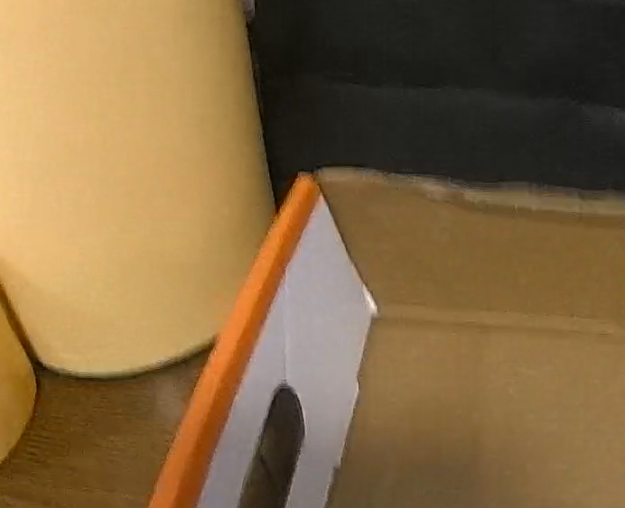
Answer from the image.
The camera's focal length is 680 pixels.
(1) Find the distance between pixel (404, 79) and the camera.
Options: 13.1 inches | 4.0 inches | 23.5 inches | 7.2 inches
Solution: 13.1 inches
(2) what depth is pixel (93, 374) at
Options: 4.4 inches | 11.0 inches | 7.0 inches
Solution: 11.0 inches
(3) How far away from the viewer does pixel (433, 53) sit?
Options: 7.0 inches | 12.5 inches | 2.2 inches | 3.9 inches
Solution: 12.5 inches
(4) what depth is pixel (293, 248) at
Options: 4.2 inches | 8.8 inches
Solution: 8.8 inches
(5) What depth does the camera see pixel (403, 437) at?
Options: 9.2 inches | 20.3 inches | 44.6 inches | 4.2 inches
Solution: 9.2 inches
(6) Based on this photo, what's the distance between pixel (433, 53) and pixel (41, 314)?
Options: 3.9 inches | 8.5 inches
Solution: 8.5 inches
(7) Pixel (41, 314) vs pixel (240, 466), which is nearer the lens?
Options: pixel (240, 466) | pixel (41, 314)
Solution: pixel (240, 466)
